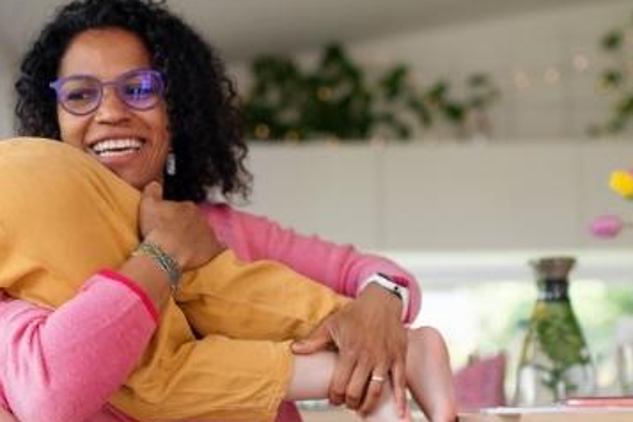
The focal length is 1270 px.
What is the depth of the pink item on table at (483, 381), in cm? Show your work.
Edges: (479, 355), (479, 409)
True size ≈ 9.4 cm
Size in pixels = 409 - 355 = 54 px
Depth = focal length * true size / size in pixels = 1270 * 9.4 / 54 = 221.1 cm
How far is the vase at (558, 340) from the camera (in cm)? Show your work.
Edges: (552, 256), (552, 403)
True size ≈ 22.3 cm
Size in pixels = 403 - 256 = 147 px
Depth = focal length * true size / size in pixels = 1270 * 22.3 / 147 = 192.7 cm
